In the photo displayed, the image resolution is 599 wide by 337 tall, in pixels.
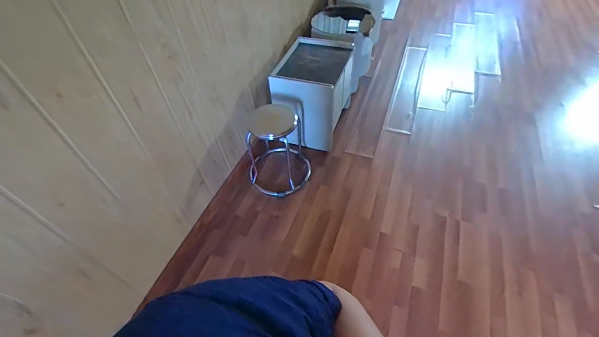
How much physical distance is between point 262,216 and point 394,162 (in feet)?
2.773

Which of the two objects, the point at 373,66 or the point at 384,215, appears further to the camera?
the point at 373,66

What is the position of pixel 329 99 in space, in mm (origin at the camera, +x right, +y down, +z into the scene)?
(169, -386, 1689)

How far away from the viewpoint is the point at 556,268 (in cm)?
140.0

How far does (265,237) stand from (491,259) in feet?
3.591

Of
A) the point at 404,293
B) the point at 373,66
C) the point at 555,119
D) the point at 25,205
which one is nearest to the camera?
the point at 25,205

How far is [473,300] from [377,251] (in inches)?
17.34

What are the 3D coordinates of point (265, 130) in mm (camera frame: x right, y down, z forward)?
(-202, -226, 1771)

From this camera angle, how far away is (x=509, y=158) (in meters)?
1.834

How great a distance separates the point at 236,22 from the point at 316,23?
1140mm

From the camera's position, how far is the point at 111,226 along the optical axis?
1.279 metres

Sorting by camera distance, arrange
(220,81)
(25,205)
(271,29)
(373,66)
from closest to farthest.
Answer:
(25,205), (220,81), (271,29), (373,66)

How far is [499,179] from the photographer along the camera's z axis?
67.08 inches

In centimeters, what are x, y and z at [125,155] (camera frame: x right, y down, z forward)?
(-65.0, -4.7, 112.2)

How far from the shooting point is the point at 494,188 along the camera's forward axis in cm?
166.3

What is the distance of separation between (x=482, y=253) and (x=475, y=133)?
0.889m

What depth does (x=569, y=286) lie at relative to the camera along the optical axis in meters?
1.348

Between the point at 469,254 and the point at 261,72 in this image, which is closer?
the point at 469,254

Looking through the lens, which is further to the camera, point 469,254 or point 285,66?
point 285,66

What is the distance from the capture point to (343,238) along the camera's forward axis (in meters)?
1.557

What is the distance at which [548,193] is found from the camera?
163.6cm

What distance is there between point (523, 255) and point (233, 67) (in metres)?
1.685

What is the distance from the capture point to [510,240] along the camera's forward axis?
1.475 meters
